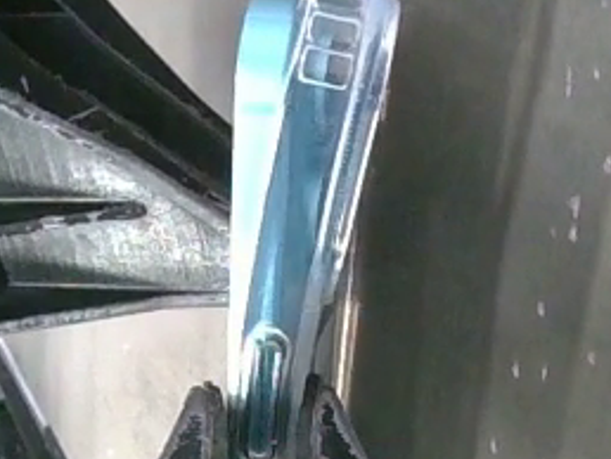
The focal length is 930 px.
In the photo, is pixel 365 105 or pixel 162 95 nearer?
pixel 365 105

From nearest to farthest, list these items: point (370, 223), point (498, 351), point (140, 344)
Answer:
point (498, 351) < point (370, 223) < point (140, 344)

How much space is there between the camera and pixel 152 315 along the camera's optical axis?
32.2 centimetres

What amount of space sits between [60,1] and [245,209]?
0.328ft

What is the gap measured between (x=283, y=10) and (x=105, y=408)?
29.8cm

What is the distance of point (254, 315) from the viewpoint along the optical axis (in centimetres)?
12.0

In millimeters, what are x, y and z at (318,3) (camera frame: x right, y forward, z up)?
(2, 116, 28)

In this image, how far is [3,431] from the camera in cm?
52.5

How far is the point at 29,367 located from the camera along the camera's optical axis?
526mm

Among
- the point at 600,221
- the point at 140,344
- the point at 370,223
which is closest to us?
the point at 600,221

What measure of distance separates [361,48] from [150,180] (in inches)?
2.76

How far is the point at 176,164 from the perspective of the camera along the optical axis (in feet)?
0.59

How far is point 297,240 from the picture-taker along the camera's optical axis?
11.8 cm

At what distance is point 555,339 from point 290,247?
0.05 m

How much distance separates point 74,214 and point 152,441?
172mm

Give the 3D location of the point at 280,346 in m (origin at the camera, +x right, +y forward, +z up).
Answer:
(-0.003, 0.121, -0.015)

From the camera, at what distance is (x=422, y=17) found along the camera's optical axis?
0.565ft

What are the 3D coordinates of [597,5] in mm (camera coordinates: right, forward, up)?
(42, 135, 32)

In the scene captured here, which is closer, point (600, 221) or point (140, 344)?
point (600, 221)

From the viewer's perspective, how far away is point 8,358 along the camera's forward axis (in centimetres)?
57.0

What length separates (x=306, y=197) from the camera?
0.12m

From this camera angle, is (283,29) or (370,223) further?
(370,223)
